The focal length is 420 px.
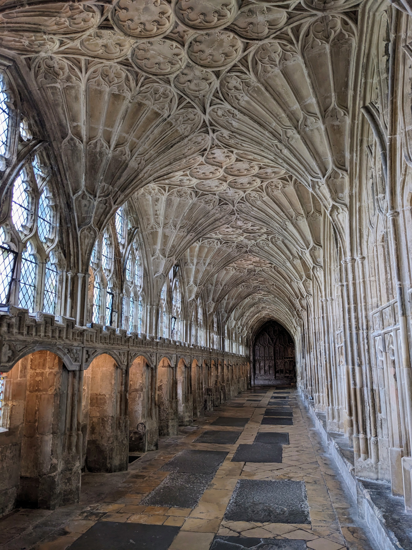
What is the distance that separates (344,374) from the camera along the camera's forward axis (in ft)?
31.1

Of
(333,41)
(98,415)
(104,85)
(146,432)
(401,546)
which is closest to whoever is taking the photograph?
(401,546)

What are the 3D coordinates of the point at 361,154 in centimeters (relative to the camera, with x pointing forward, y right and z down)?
(825, 306, -237)

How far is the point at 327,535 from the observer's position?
19.9 feet

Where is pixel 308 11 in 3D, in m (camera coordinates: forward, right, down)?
(6.63, 1.62, -4.17)

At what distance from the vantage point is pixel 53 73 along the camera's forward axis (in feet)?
26.4

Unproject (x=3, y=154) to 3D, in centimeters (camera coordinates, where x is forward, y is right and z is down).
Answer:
(769, -372, -221)

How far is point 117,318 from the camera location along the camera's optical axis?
12.4 meters

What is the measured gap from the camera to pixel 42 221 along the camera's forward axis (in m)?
9.02

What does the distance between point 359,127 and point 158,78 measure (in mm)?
4089

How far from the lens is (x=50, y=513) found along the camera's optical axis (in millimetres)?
7531

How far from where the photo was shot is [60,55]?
7578 millimetres

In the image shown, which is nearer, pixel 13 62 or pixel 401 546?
pixel 401 546

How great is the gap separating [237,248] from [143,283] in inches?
297

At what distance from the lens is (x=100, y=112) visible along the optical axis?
8.96 m

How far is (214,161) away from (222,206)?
358 cm

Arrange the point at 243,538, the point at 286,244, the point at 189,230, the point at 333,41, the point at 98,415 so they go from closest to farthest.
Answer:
1. the point at 243,538
2. the point at 333,41
3. the point at 98,415
4. the point at 189,230
5. the point at 286,244

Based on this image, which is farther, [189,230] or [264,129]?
[189,230]

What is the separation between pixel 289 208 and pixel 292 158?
4.94m

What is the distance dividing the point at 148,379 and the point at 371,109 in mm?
10132

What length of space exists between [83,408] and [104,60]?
8.26 meters

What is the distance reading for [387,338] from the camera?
21.6 feet
